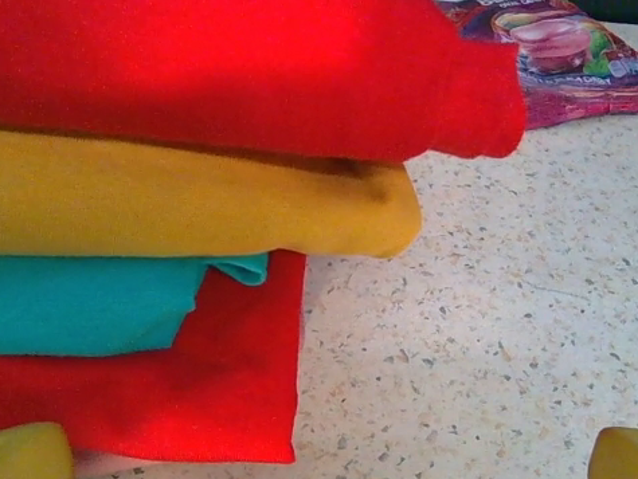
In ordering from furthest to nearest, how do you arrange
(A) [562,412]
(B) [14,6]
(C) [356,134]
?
(A) [562,412] > (C) [356,134] > (B) [14,6]

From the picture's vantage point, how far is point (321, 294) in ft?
0.689

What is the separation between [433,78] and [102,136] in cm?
6.7

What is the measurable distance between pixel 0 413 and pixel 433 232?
18.0 cm

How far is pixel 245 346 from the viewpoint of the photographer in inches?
5.46

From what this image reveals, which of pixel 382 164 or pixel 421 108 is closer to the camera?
pixel 421 108

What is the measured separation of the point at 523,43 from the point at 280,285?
0.260 meters

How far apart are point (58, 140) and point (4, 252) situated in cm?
2.9

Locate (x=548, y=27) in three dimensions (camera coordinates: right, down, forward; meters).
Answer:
(0.146, -0.134, 0.335)

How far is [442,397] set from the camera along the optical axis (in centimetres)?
18.3

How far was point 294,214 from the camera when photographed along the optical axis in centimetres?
12.3

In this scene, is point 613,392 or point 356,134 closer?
point 356,134

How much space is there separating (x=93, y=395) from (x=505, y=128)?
0.116 meters

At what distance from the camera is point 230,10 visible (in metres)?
0.094

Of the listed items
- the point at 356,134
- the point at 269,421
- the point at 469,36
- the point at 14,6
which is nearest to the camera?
the point at 14,6

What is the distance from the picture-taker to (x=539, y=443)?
0.174 metres

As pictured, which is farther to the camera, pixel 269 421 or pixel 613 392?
pixel 613 392

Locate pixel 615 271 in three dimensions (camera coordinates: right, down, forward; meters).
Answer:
(0.135, 0.015, 0.235)

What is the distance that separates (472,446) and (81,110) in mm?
152

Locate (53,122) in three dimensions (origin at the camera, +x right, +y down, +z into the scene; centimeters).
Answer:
(-5.1, -2.2, 10.0)

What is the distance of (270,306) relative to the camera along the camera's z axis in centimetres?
14.6

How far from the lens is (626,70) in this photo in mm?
322

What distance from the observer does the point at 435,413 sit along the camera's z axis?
17.8cm
